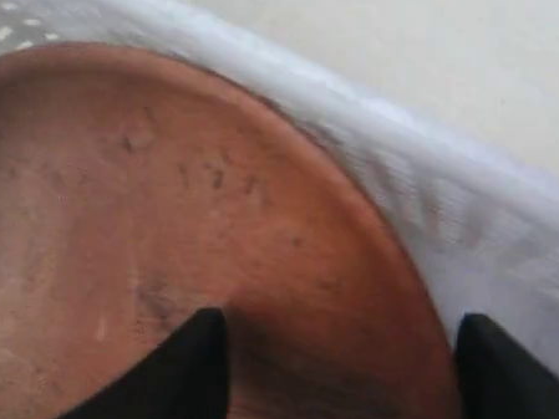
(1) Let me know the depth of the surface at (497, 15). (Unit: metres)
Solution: The surface at (497, 15) sits about 0.166 m away.
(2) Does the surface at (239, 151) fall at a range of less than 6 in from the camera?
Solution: yep
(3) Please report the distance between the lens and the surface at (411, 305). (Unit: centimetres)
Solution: It's about 9.9 cm away.
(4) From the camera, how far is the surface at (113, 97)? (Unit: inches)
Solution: Depth: 4.5 in.
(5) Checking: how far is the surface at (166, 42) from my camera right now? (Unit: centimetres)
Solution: The depth is 10.5 cm.
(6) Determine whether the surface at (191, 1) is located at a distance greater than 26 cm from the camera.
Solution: nope
